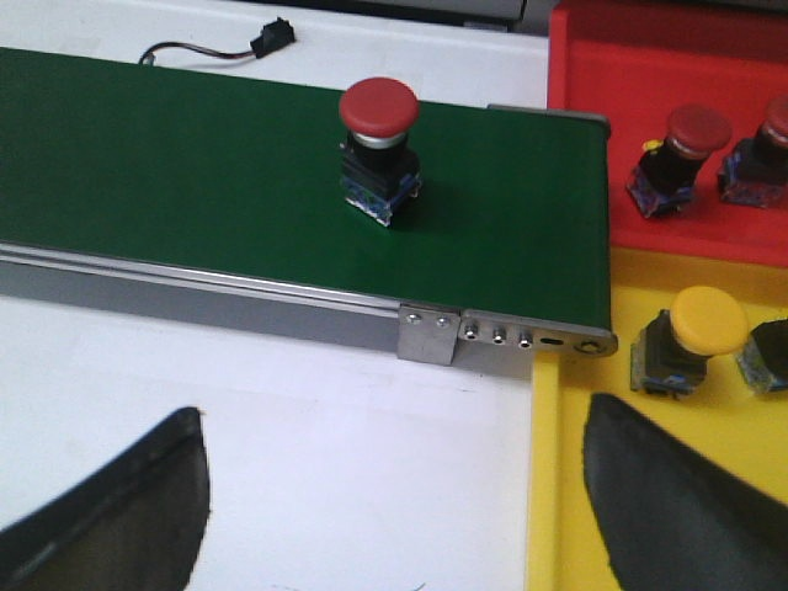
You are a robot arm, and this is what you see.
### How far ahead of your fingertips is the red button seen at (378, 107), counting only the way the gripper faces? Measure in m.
0.205

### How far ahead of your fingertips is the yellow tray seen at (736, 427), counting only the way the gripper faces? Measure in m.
0.203

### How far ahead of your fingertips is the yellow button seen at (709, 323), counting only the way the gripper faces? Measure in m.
0.178

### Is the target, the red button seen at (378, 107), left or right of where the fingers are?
left

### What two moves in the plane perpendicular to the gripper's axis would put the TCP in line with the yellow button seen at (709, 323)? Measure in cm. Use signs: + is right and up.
[15.3, -5.4]

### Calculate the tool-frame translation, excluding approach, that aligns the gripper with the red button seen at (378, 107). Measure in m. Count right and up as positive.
[-0.010, 0.046]

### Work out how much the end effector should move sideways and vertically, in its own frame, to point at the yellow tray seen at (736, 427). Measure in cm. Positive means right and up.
[19.5, -13.1]

